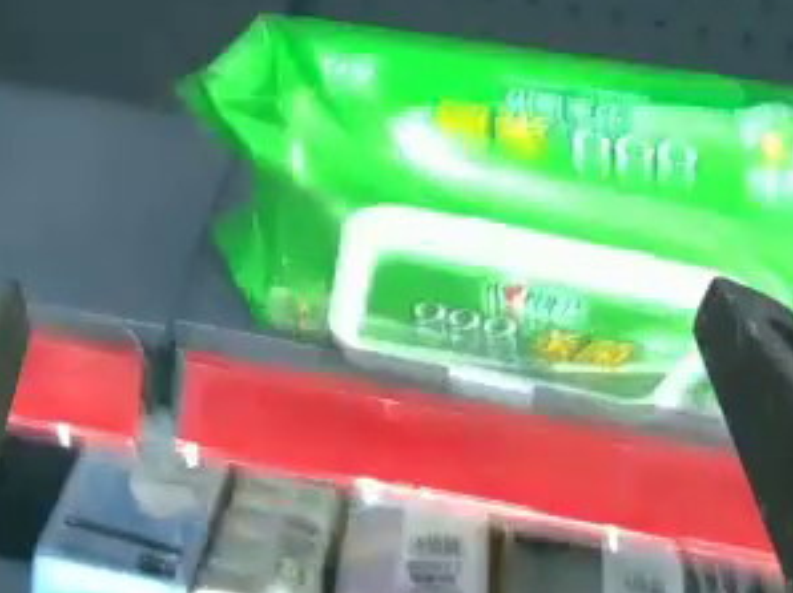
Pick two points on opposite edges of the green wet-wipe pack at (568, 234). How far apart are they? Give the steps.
Real span ~ 10.1 cm
Edges: (548, 380), (593, 59)
Span in pixels = sqrt((593 - 548)**2 + (380 - 59)**2) = 324 px
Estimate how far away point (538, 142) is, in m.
0.248
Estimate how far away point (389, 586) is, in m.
0.640
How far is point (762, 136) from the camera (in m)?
0.256
